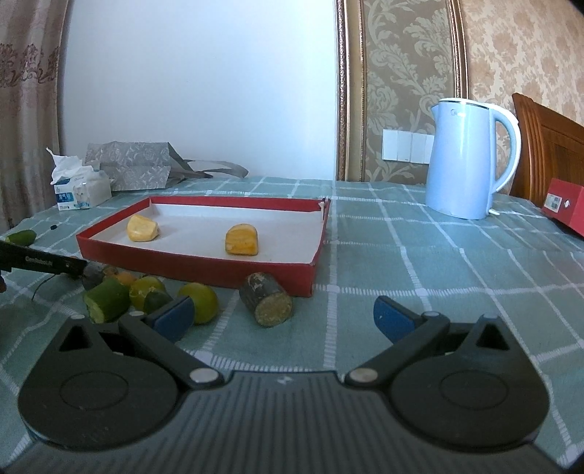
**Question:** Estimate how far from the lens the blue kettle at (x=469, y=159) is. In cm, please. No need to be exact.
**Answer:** Roughly 42cm.

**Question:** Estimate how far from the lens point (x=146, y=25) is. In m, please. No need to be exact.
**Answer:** Roughly 0.72m.

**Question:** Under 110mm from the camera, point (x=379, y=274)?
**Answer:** No.

